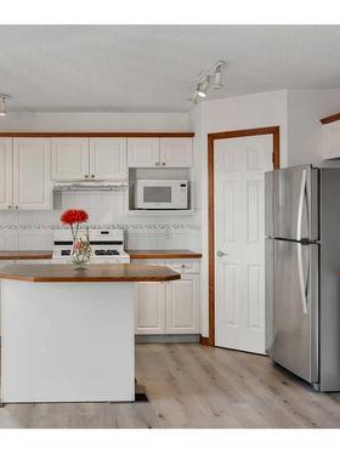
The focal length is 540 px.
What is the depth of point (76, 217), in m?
3.608
